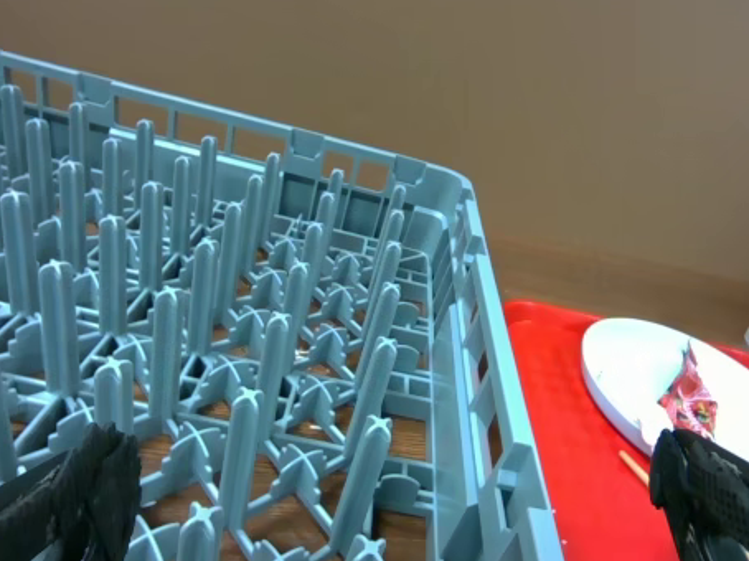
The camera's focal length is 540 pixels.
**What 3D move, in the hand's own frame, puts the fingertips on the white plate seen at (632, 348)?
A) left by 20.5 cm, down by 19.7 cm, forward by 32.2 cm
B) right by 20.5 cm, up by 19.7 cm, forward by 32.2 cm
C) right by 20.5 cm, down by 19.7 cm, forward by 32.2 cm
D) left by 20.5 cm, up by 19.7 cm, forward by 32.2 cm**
C) right by 20.5 cm, down by 19.7 cm, forward by 32.2 cm

